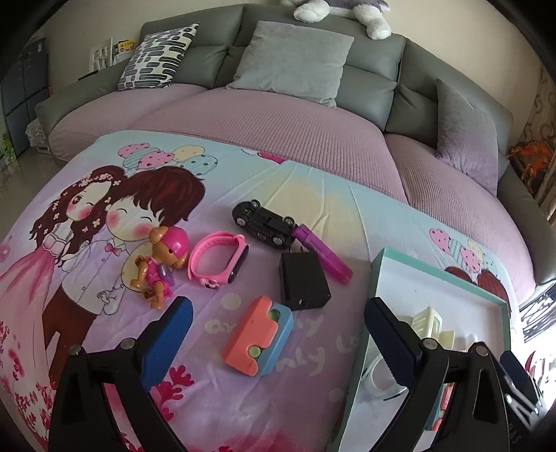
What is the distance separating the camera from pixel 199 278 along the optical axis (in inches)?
7.47

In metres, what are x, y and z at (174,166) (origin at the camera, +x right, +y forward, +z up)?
(-0.162, 0.294, 0.115)

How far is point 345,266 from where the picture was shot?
22.3 cm

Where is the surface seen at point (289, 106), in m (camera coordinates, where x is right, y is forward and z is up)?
(0.036, 0.546, 0.396)

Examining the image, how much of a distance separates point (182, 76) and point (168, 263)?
1036 mm

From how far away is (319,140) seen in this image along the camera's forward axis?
0.437m

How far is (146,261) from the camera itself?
17.7cm

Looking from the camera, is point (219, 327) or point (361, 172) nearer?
point (219, 327)

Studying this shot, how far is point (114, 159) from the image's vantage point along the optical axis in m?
0.289

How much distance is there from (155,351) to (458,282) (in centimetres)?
32.5

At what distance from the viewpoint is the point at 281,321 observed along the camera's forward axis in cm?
17.4

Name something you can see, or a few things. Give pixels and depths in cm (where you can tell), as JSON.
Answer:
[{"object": "tray", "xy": [374, 275]}, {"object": "blanket", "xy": [313, 195], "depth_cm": 29.7}]

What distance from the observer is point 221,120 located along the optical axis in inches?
17.55

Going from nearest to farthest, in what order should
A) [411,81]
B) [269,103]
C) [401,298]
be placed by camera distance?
[401,298] < [269,103] < [411,81]

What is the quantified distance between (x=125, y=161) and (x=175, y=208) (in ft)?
0.571

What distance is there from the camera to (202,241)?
0.209 metres

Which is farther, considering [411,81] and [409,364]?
[411,81]

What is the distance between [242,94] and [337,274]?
0.661 meters
